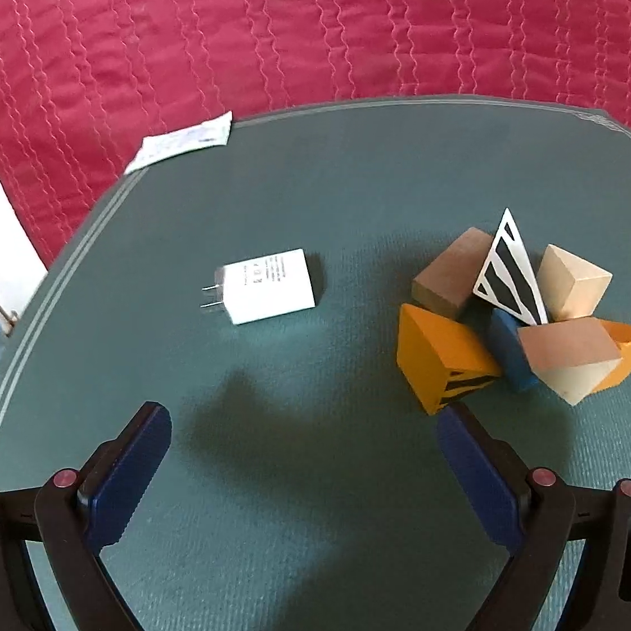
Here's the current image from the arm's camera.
**Question:** how long is the white charger seen at (262, 287)
A: 88 mm
B: 16 mm
C: 50 mm
D: 29 mm
**Answer:** C: 50 mm

**Question:** How much jaw opening does the white charger seen at (262, 287) require?
A: 12 mm
B: 19 mm
C: 31 mm
**Answer:** C: 31 mm

**Question:** Report the depth value at the white charger seen at (262, 287).
A: 78 mm
B: 167 mm
**Answer:** B: 167 mm

**Question:** Estimate the real-world distance between the paper slip seen at (212, 132) and the white charger seen at (262, 287).
A: 347 mm
B: 545 mm
**Answer:** A: 347 mm

**Question:** how far away is the orange block seen at (443, 361) from the red quilted cover seen at (215, 26)
A: 168 mm
B: 531 mm
C: 299 mm
D: 95 mm
**Answer:** B: 531 mm

